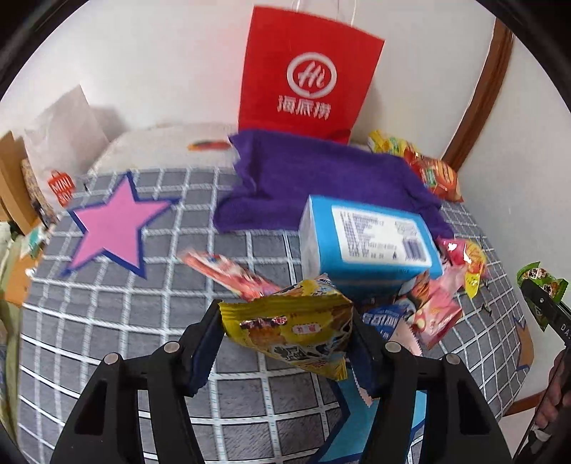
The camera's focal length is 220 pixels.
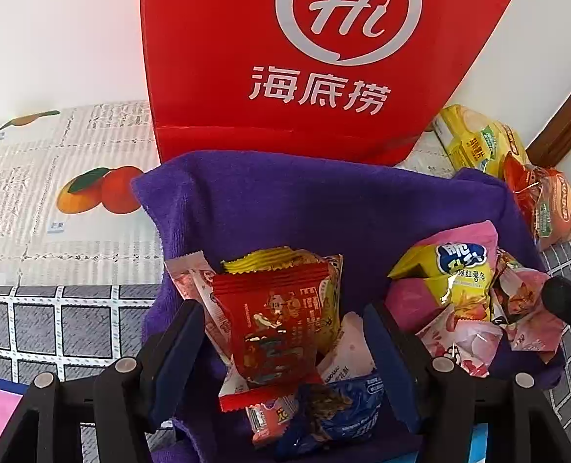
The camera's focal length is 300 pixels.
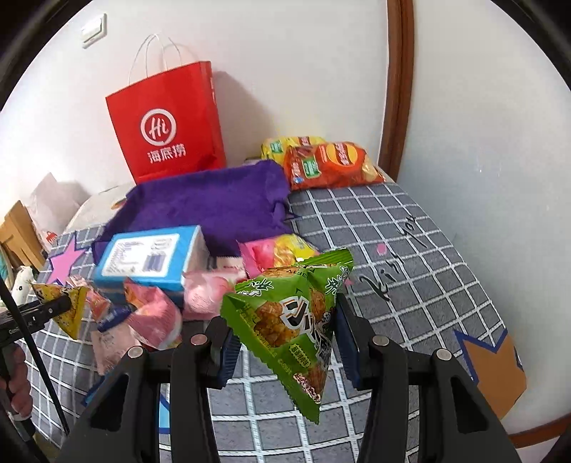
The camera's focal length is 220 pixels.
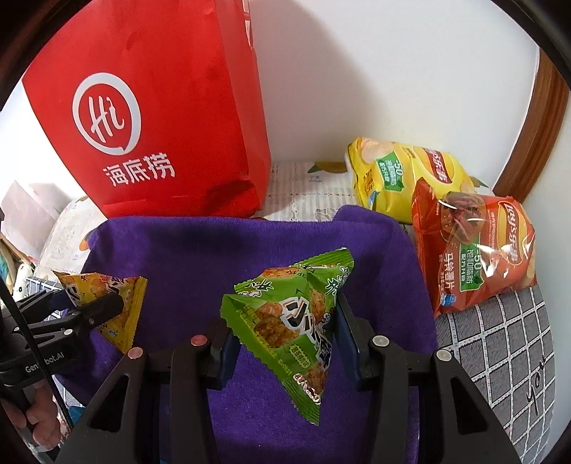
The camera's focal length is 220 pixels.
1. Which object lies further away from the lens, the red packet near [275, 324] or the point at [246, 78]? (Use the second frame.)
Between the red packet near [275, 324] and the point at [246, 78], the greater distance from the camera belongs to the point at [246, 78].
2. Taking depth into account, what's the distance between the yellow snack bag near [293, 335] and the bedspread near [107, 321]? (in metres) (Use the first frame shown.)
The 3D distance between the yellow snack bag near [293, 335] and the bedspread near [107, 321] comes to 0.186 m.
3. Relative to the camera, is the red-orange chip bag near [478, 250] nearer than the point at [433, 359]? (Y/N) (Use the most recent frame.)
N
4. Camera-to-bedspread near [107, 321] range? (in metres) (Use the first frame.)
The z-distance from the camera to the bedspread near [107, 321] is 0.151 m.
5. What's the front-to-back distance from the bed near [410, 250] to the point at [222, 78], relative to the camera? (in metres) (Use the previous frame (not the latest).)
Relative to the camera, the point at [222, 78] is deeper than the bed near [410, 250] by 0.105 m.
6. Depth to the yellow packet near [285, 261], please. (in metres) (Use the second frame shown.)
The yellow packet near [285, 261] lies at roughly 0.142 m from the camera.
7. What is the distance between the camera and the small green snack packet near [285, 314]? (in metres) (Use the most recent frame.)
The scene depth at the small green snack packet near [285, 314] is 0.083 m.
